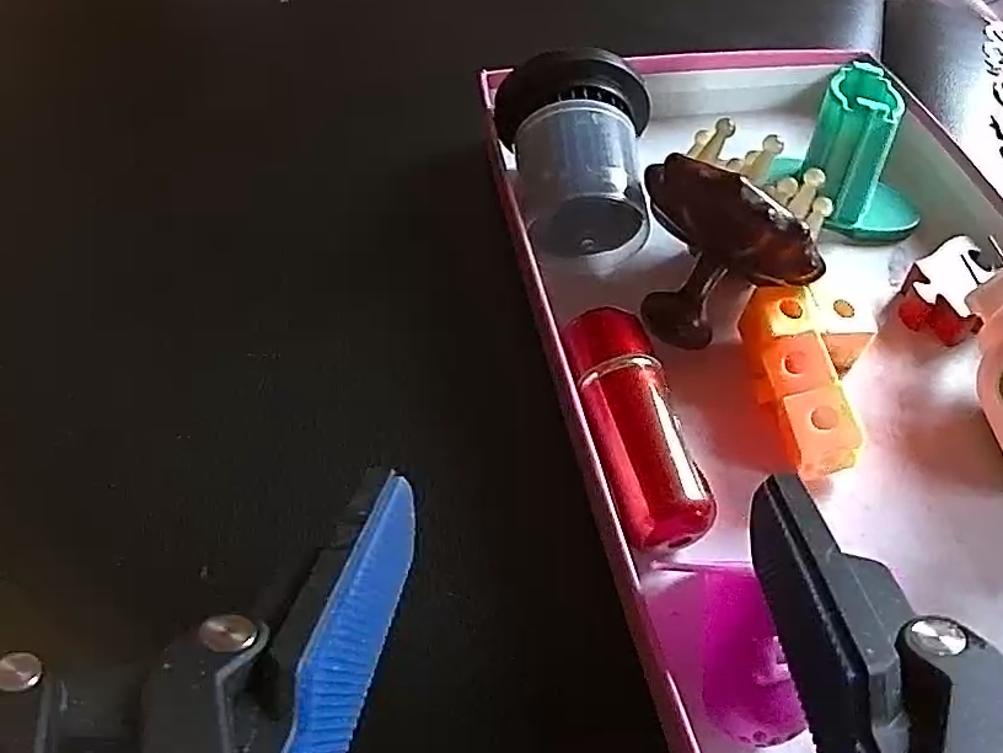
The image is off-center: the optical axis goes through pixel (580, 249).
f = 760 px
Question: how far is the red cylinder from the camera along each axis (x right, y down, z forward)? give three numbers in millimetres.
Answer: (20, 50, 186)

